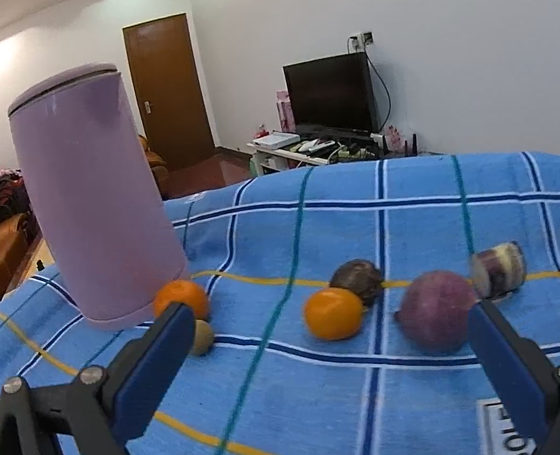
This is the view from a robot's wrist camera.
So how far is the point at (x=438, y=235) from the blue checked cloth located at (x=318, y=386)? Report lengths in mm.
165 mm
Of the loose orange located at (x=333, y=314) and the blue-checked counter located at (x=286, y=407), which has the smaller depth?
the blue-checked counter
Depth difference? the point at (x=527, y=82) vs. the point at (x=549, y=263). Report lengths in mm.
714 mm
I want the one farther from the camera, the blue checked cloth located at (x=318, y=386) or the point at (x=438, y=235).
the point at (x=438, y=235)
